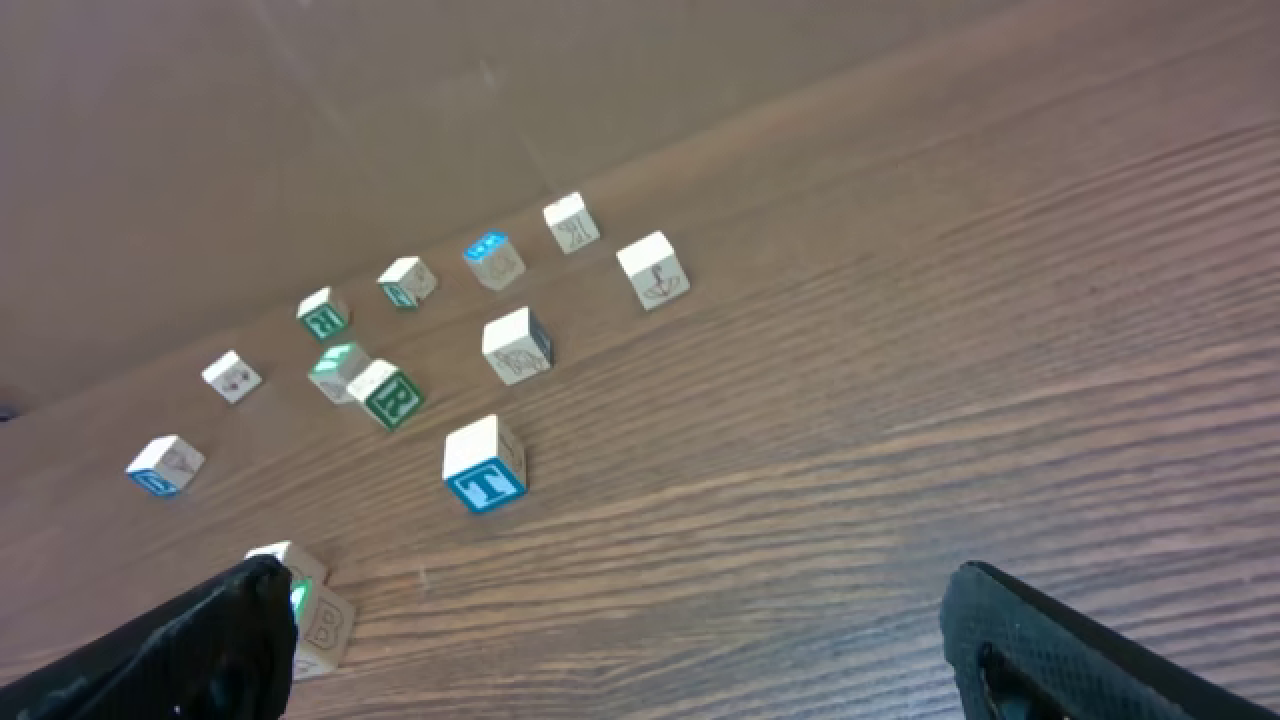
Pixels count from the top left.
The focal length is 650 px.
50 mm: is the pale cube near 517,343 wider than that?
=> No.
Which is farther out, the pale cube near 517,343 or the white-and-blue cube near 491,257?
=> My answer is the white-and-blue cube.
